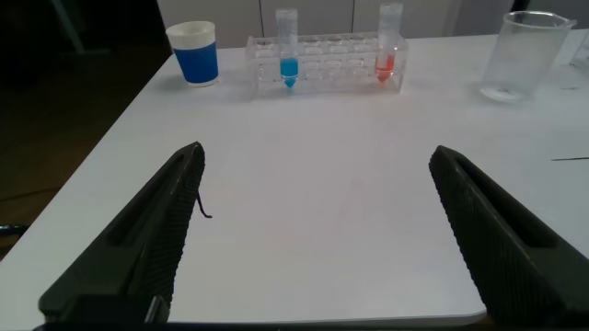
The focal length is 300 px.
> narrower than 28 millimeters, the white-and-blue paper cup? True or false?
False.
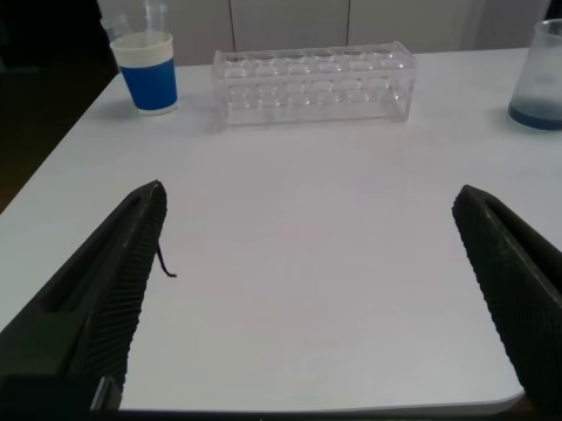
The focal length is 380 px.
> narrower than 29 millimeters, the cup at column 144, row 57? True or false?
False.
